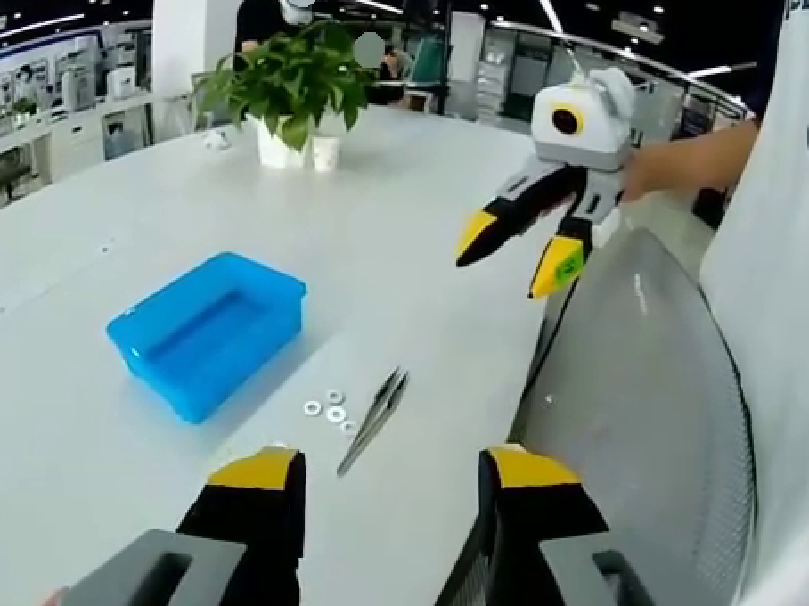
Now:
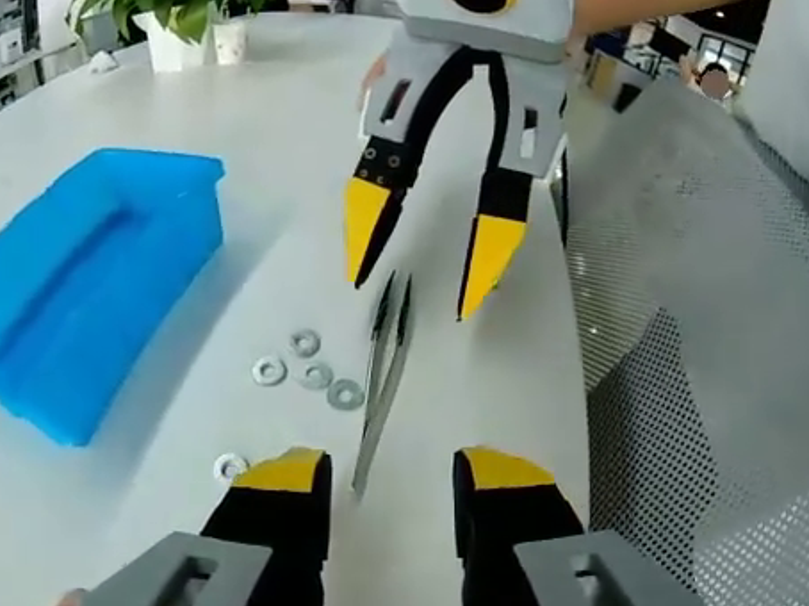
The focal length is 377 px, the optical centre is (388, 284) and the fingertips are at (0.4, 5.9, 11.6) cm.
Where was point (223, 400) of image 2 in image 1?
[284, 417]
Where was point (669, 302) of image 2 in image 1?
[594, 415]
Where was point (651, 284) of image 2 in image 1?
[587, 402]
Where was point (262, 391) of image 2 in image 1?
[307, 418]
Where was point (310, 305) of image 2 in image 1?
[345, 378]
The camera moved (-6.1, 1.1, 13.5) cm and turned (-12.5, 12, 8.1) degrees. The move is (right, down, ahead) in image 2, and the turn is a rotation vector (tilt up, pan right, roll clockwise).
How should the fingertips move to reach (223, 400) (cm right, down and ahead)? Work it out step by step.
Match in image 1: (284, 417)
Lens distortion: too large to triangulate
Depth by eye ≈ 14.8 cm
Right of the camera ≈ -7.2 cm
Down from the camera ≈ 5.1 cm
From the fingertips = (right, down, depth) − fingertips = (-7.2, 5.1, 14.8) − (0.4, 5.9, 11.6) = (-7.6, -0.8, 3.2) cm
Between the fingers? no
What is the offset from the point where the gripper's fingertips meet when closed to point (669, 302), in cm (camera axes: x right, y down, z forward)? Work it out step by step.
Match in image 1: (594, 415)
Lens distortion: too large to triangulate
Depth by eye ≈ 18.6 cm
Right of the camera ≈ 17.4 cm
Down from the camera ≈ 1.1 cm
From the fingertips = (right, down, depth) − fingertips = (17.4, 1.1, 18.6) − (0.4, 5.9, 11.6) = (17.0, -4.8, 7.0) cm
Between the fingers? no
